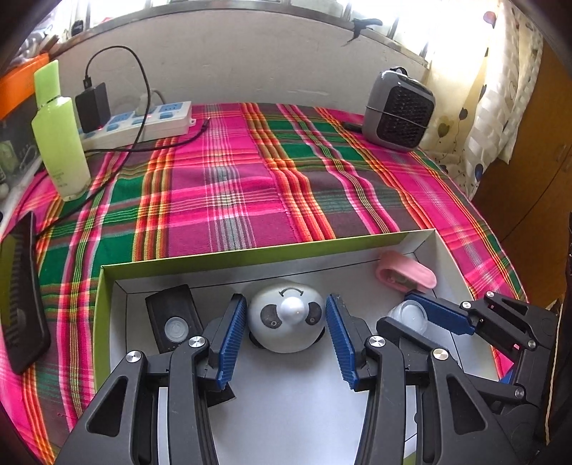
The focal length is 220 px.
How much further from the lens than the spot at pixel (119, 342) is the spot at pixel (358, 181)? No need to be exact. Say it as you would aloud.
One hundred thirty-seven millimetres

Find the real distance, not the image one, between the spot at pixel (352, 319) and the spot at pixel (119, 342). No need to be exact. Say it as you would aloud.
One hundred twenty-seven millimetres

How far does the spot at pixel (333, 191) lie from the point of view of this shot? No need to be exact. Say it as you would aloud.
Two hundred eleven millimetres

distance from camera to the spot at pixel (352, 319)? No need to be exact. Say it as you would aloud.
Ninety-three millimetres

